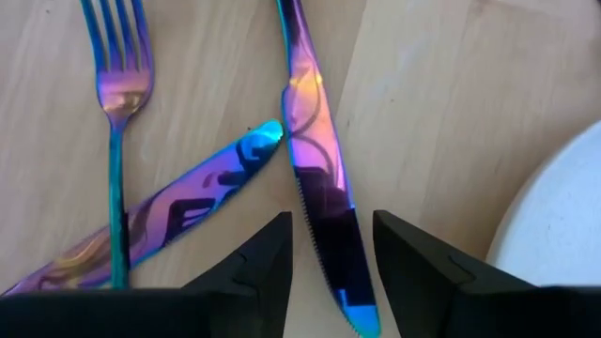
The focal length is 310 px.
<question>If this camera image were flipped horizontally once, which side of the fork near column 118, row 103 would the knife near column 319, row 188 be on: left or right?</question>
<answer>left</answer>
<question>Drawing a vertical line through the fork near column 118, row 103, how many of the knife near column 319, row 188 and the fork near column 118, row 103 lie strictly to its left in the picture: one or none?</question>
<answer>none</answer>
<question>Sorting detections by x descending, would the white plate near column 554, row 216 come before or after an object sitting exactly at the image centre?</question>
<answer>before</answer>
